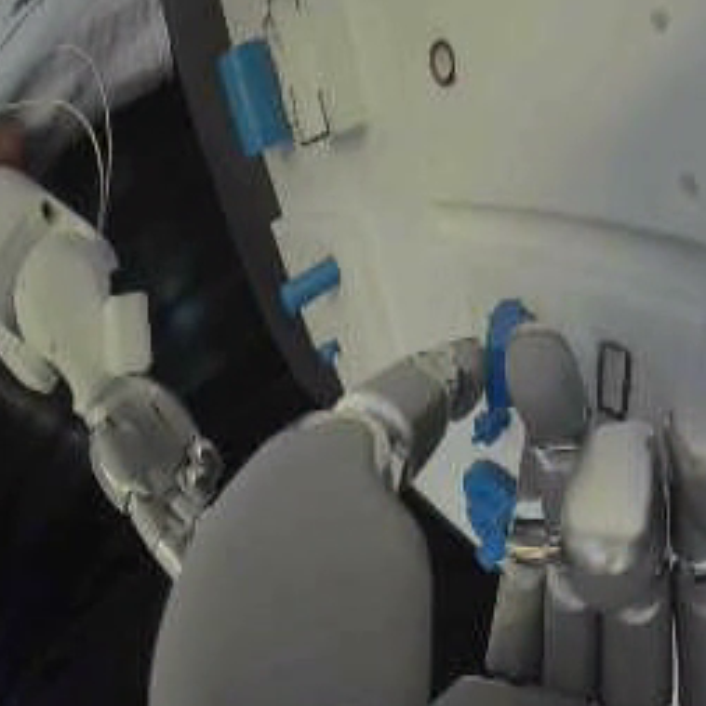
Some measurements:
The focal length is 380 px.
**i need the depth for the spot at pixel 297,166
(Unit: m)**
About 0.25 m from the camera.

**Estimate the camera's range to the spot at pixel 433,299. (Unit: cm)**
Around 18 cm.

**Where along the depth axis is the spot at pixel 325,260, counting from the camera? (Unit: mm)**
233 mm.

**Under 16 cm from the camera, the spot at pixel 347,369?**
no

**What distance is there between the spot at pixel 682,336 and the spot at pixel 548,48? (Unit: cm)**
I get 7 cm.

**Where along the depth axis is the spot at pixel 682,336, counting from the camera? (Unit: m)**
The camera is 0.08 m from the spot at pixel 682,336.

